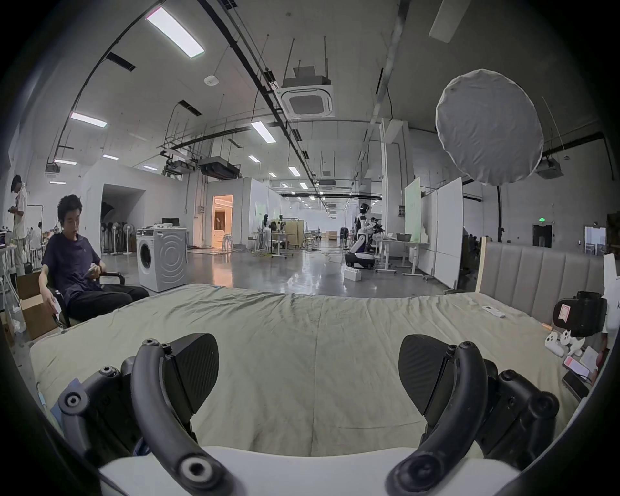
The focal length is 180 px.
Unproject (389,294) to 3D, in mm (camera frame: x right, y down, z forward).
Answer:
(1142, 661, 2427)

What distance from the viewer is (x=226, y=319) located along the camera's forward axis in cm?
65.6

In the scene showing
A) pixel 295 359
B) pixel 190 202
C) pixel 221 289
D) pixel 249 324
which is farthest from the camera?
pixel 190 202

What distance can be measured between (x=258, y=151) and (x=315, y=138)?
2.45 meters

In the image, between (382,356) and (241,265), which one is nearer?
(382,356)

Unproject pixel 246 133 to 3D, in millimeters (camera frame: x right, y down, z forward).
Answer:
(-2411, -4381, 5838)

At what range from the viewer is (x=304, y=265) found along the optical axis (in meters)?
4.59

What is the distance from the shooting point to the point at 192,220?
6393 millimetres

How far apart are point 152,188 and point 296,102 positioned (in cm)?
600.0

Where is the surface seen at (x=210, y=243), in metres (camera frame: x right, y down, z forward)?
(-4.133, -0.231, 6.948)

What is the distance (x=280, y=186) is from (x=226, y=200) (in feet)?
8.23

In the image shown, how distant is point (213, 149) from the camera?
6.13 m

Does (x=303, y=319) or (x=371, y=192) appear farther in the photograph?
(x=371, y=192)

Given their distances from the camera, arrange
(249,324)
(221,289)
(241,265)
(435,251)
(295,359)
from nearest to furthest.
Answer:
(295,359) < (249,324) < (221,289) < (435,251) < (241,265)

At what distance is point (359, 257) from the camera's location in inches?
163.09

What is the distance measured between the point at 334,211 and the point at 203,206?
5615 mm

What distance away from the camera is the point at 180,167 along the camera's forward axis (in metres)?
5.65

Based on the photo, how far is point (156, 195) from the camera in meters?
5.13

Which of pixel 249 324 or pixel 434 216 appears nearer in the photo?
pixel 249 324

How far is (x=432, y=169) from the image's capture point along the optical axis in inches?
229.44

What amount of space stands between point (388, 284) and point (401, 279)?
57.2 cm

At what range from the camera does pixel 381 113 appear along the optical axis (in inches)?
182.81

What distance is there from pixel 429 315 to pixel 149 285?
9.657 ft
